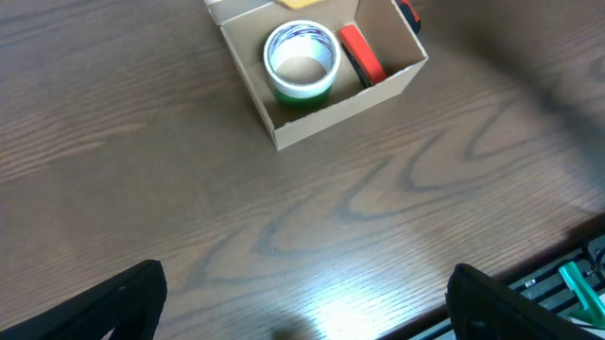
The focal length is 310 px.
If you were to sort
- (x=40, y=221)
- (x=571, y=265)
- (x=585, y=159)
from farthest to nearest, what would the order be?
(x=585, y=159) > (x=40, y=221) > (x=571, y=265)

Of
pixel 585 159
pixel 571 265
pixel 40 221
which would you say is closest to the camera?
pixel 571 265

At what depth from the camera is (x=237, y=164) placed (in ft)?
1.352

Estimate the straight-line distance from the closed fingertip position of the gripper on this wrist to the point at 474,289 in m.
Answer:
0.048

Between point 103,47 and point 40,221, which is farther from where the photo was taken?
point 103,47

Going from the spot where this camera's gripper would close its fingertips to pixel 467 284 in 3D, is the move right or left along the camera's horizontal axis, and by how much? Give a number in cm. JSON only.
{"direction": "right", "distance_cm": 4.6}

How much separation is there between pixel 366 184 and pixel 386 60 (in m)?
0.171

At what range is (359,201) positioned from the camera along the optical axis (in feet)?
1.335

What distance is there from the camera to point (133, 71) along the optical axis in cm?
43.2

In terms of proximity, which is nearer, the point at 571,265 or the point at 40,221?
the point at 571,265

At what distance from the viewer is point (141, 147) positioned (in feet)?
1.357

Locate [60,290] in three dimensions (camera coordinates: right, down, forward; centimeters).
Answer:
(-30.8, 15.1, 38.2)

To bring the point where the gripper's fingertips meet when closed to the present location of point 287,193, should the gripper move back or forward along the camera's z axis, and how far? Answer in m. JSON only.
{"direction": "forward", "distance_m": 0.312}

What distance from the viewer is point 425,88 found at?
0.435 metres

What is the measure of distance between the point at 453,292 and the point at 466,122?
39.5 cm

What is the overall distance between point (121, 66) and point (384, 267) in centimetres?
45.5

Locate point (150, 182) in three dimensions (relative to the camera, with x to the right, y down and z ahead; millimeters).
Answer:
(-204, 17, 406)

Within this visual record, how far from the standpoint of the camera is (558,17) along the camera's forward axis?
1.501 feet

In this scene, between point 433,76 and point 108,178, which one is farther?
point 433,76

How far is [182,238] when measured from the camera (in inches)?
15.56

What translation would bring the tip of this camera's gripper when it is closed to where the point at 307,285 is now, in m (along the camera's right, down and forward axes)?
(0.005, 0.113, 0.293)

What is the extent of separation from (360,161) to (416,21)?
222 millimetres

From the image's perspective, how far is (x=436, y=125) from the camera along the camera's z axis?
426mm

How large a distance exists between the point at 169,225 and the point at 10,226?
0.673 feet

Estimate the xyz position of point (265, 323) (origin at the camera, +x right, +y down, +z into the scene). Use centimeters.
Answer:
(-4.9, 19.1, 38.0)

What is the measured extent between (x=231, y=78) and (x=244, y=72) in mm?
117

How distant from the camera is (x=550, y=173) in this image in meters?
0.418
